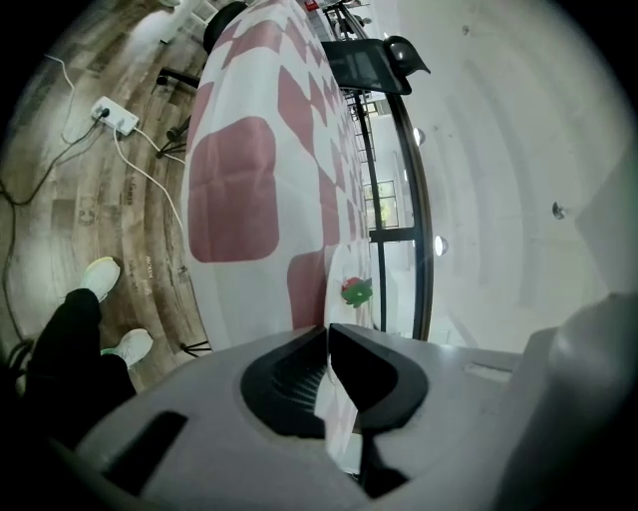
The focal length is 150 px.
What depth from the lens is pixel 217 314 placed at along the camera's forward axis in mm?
85

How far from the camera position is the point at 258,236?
79 mm

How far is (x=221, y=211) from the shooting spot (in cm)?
7.5

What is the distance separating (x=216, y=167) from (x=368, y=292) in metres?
0.184

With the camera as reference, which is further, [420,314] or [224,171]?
[420,314]

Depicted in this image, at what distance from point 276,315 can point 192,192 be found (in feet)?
0.321

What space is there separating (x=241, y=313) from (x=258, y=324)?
12 millimetres

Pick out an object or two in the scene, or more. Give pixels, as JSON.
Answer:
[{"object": "plate", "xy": [339, 269]}]

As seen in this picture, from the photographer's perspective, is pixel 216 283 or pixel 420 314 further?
pixel 420 314

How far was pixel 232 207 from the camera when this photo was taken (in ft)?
0.245

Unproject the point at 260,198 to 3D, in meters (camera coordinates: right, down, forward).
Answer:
(-0.035, -0.032, 0.079)

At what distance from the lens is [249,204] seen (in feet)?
0.249

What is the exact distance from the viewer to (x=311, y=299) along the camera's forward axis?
0.128m

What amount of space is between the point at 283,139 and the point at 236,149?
1.53 inches

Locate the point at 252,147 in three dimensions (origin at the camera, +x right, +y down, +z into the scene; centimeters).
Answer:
(-4.0, -6.2, 7.2)

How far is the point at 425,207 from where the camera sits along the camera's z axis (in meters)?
0.607

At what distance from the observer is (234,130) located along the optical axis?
6.9cm
